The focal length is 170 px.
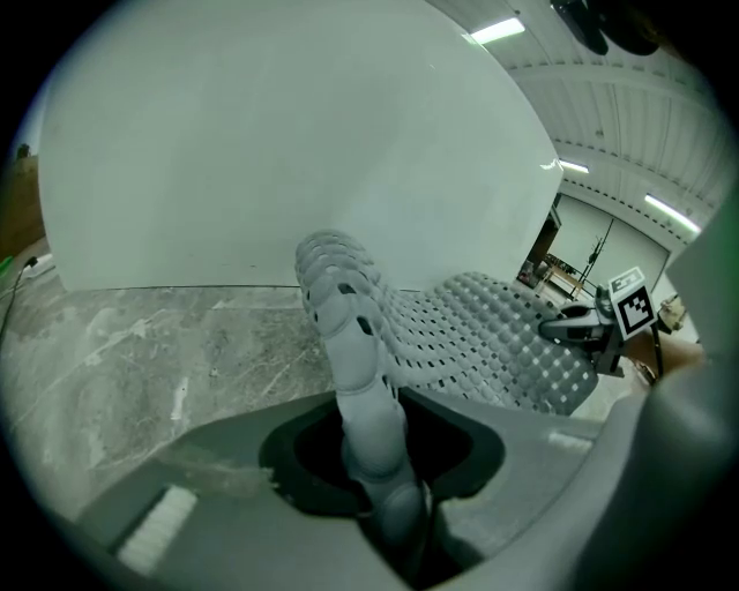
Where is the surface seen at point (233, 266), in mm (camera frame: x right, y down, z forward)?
(-210, -50, 222)

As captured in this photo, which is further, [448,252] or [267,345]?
[448,252]

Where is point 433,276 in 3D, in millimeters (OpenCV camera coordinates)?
(151, -55, 417)

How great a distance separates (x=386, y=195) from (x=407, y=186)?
0.133ft

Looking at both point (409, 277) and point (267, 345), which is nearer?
point (267, 345)

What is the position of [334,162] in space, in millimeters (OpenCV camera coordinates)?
(-51, -183, 195)

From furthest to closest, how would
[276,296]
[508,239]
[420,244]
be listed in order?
[508,239]
[420,244]
[276,296]

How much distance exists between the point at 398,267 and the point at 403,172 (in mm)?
179

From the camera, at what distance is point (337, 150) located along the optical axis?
18.7 centimetres

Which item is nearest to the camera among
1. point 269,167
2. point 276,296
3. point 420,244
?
point 269,167

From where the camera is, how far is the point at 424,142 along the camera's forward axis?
215mm

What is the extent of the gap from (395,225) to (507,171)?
1.090 ft

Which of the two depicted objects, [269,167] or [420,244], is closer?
[269,167]

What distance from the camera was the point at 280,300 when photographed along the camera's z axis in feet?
0.83

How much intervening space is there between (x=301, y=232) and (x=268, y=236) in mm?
49

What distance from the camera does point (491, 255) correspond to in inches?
18.37

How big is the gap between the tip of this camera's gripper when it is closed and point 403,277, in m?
0.29

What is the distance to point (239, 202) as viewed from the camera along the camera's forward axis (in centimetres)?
17.8

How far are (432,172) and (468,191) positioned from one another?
10.6 centimetres

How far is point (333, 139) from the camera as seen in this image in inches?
6.92

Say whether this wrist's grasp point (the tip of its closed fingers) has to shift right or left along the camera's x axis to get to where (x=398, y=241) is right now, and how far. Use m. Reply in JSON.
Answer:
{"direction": "right", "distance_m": 0.042}

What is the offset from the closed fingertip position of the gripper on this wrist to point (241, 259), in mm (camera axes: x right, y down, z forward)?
(-203, -113, 112)

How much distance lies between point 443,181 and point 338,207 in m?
0.20

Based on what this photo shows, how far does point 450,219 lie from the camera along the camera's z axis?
330mm

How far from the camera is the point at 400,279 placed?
380mm

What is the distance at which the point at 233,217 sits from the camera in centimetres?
18.5
